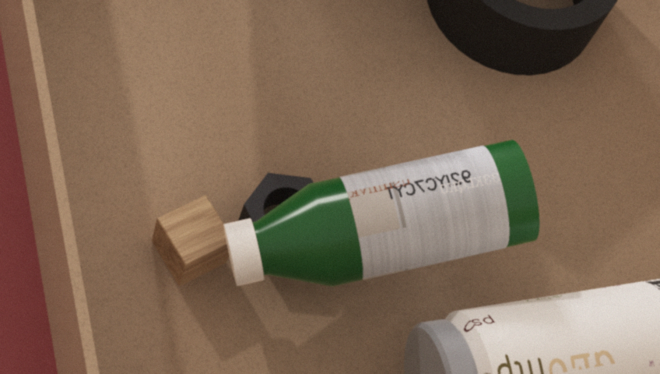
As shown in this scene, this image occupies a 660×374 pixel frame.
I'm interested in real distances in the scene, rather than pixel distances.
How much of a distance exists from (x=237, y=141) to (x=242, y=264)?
10.3cm

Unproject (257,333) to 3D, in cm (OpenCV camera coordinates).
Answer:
(-3.6, 7.2, 71.5)

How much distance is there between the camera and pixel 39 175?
2.154 ft

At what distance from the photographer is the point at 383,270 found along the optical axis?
68.6cm

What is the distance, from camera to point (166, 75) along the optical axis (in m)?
0.769

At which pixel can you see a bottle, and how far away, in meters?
(392, 219), 0.673 meters

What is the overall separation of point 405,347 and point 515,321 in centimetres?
6.0

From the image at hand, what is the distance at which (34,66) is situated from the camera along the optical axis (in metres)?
0.622

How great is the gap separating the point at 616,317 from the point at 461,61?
0.640ft

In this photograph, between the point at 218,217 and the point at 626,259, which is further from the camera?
the point at 626,259

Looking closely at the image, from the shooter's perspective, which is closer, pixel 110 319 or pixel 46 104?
pixel 46 104

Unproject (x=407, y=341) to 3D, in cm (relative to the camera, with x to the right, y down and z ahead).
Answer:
(3.7, 7.4, 69.9)

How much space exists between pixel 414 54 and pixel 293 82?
2.89 inches

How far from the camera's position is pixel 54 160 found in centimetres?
60.4

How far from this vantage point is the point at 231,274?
72.6 centimetres

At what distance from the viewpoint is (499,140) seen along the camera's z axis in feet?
2.604

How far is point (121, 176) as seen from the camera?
73.7cm

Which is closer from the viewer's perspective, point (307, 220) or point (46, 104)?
point (46, 104)
